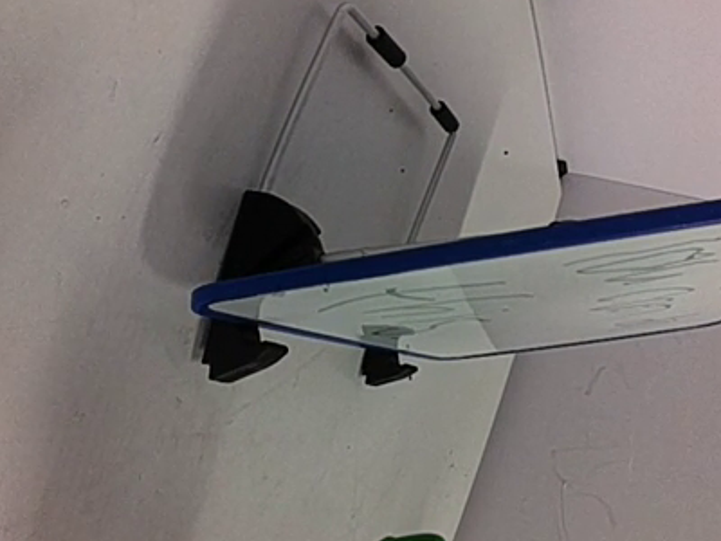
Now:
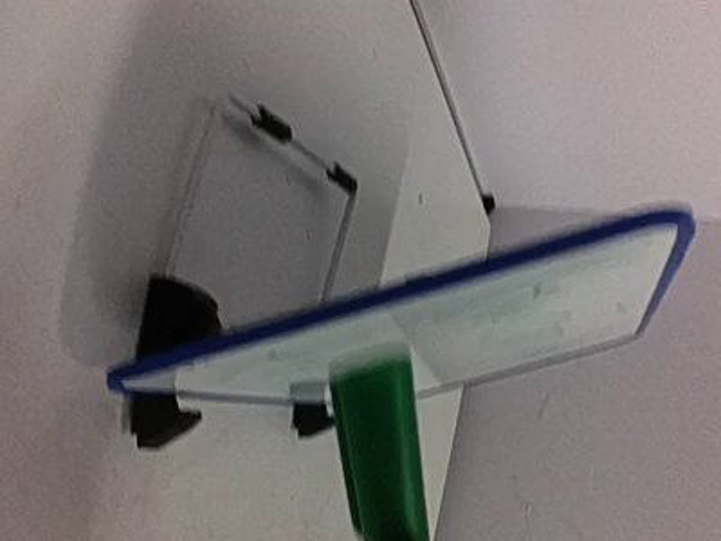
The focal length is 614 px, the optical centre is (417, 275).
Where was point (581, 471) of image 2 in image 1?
[621, 454]
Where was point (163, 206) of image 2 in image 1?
[267, 117]
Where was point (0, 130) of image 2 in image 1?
[106, 3]
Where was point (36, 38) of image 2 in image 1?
out of view
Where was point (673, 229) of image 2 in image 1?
out of view
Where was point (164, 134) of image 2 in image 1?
[279, 39]
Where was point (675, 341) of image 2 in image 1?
out of view
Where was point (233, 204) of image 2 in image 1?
[336, 127]
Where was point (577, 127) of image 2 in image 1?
[666, 103]
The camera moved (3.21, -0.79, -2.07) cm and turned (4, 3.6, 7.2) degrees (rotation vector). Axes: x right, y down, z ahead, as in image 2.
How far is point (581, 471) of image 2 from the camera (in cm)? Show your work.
Match in image 1: (621, 454)
Lens distortion: too large to triangulate
Depth ≈ 77.1 cm
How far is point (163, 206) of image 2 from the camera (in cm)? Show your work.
Match in image 1: (267, 117)
Lens distortion: too large to triangulate
Depth ≈ 26.1 cm
